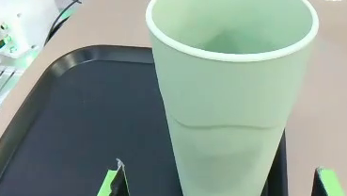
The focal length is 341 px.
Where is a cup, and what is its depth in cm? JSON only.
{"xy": [232, 102], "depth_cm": 15.1}
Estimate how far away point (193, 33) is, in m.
0.209
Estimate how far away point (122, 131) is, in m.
0.306
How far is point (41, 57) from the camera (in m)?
0.396
